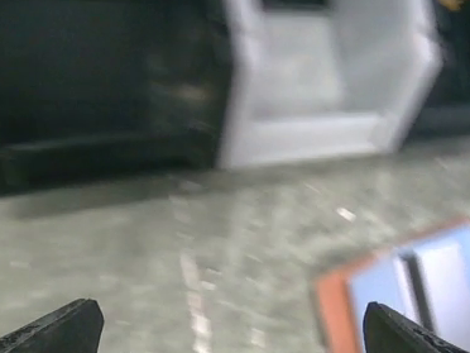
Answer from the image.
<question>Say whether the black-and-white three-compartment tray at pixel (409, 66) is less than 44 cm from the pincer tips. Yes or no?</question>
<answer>Yes</answer>
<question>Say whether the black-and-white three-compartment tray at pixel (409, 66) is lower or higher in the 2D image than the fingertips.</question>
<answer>Higher</answer>
